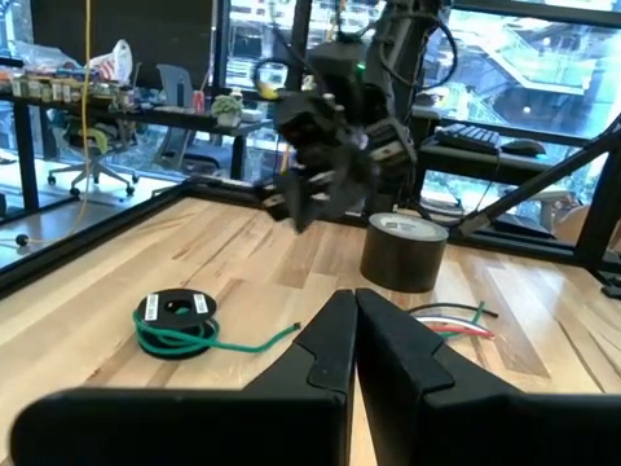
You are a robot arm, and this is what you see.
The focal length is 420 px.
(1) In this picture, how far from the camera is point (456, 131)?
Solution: 112.0 centimeters.
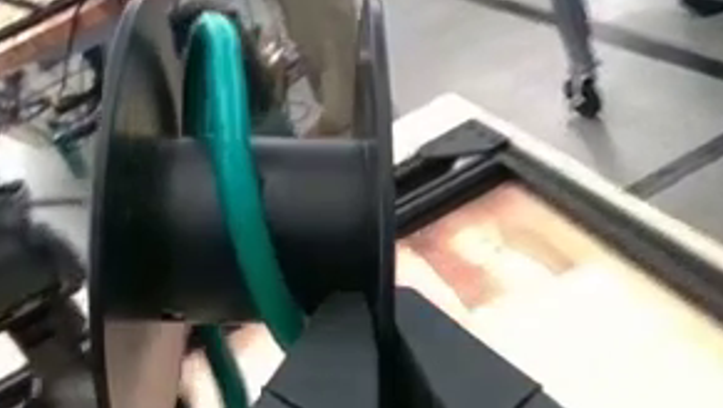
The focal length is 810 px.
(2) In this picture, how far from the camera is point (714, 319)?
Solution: 45.5 centimeters.
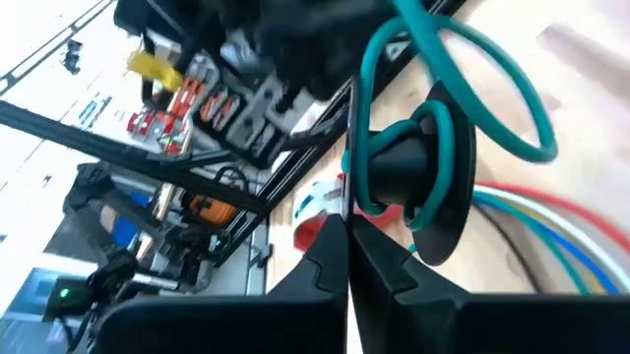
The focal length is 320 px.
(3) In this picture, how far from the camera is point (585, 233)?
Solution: 20.4 centimeters.
